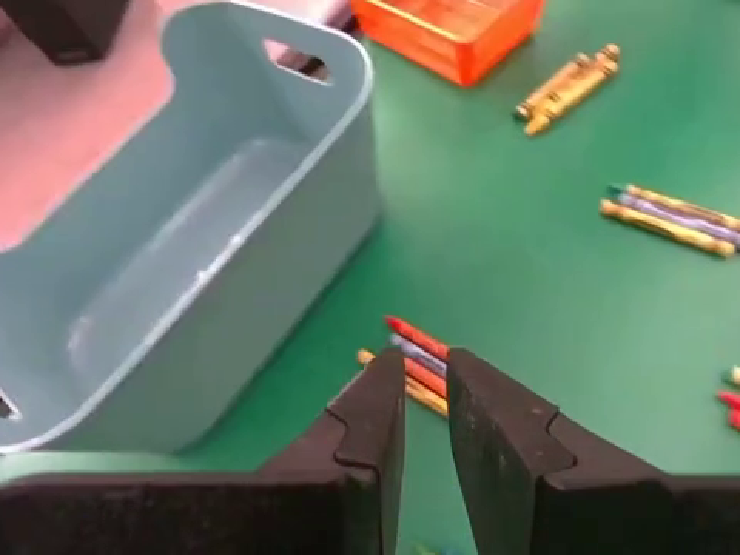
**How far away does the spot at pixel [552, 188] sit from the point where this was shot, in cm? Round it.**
35 centimeters.

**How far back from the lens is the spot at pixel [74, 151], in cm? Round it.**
Estimated at 191 centimeters.

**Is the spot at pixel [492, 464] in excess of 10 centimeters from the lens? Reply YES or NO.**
NO

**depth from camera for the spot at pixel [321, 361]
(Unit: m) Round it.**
I'd say 0.33 meters.

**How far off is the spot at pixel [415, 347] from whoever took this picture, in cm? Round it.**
31 centimeters or so.

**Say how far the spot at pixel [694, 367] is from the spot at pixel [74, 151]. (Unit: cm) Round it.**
roughly 216 centimeters

